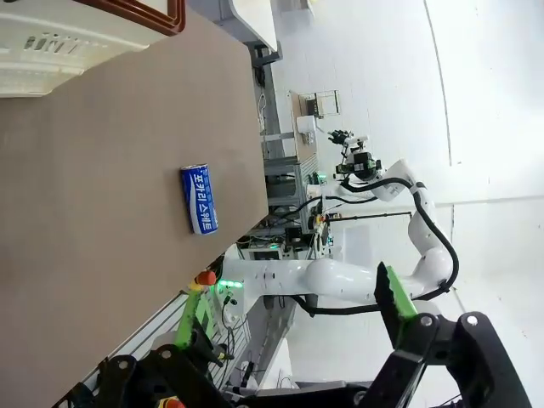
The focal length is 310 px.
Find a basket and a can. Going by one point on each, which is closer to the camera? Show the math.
Basket: at (69, 38), depth: about 16.4 cm
Can: at (200, 200), depth: about 56.7 cm
Comparison: 16.4 < 56.7
Closer: basket
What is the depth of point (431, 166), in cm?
374.6
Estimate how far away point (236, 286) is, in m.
0.927
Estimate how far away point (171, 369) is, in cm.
8.7
